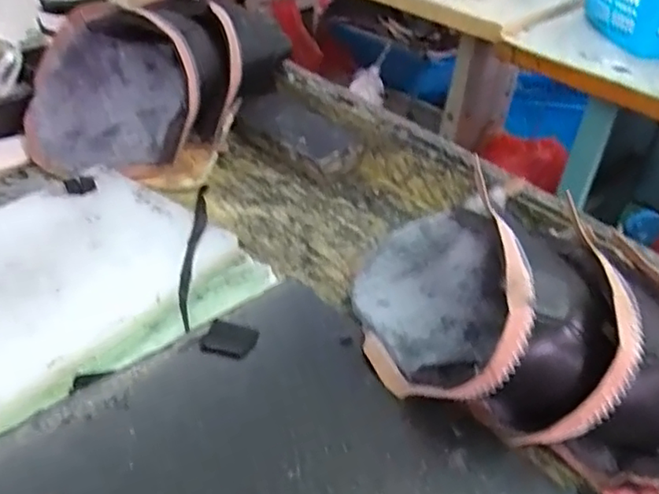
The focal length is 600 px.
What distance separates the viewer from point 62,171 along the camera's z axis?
701mm

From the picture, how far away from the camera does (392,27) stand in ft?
7.45

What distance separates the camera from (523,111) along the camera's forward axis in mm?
2127

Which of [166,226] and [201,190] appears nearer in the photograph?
[166,226]

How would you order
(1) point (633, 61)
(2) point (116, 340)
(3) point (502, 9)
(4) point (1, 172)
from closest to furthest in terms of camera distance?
(2) point (116, 340) < (4) point (1, 172) < (1) point (633, 61) < (3) point (502, 9)

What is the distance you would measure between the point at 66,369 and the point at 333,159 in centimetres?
37.7

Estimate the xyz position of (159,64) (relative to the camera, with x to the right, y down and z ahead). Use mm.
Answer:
(-207, -222, 743)

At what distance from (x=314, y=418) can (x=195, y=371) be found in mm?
97

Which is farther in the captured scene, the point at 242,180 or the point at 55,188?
the point at 242,180

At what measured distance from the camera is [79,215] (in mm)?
601

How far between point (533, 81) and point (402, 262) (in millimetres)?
1704

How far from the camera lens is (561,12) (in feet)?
4.86

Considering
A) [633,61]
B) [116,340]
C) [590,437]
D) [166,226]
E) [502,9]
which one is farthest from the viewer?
[502,9]

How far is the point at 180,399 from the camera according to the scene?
431 millimetres

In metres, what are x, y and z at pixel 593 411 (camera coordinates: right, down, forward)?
(0.171, 0.107, 0.384)

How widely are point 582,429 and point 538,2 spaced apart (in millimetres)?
1364

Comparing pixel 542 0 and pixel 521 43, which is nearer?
pixel 521 43

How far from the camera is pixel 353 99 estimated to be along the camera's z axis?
29.69 inches

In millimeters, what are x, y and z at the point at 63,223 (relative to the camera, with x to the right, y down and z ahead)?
(-255, -23, 588)

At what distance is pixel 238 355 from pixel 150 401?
0.238 ft

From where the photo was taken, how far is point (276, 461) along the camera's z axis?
398 millimetres

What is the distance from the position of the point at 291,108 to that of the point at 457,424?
510 mm

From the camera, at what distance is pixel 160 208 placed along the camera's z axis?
61.5cm
